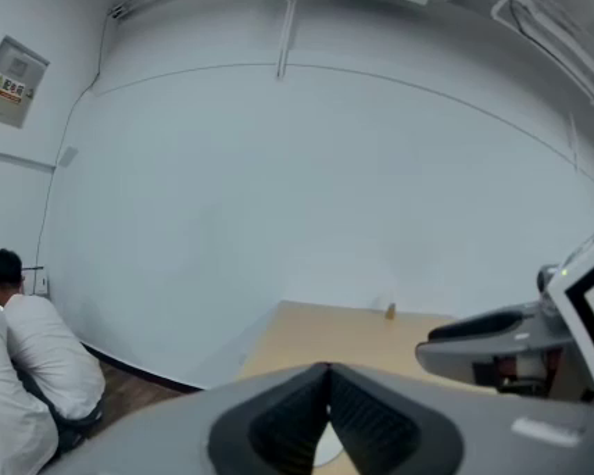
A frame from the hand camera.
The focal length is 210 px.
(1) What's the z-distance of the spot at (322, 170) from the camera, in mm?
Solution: around 1042 millimeters
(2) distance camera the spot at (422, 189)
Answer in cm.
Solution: around 100.6 centimeters
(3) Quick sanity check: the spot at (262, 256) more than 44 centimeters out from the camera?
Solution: yes
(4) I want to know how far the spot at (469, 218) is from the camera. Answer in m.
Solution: around 0.983 meters
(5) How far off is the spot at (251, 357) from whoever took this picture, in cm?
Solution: around 49.3 centimeters
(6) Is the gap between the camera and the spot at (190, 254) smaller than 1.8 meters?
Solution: yes
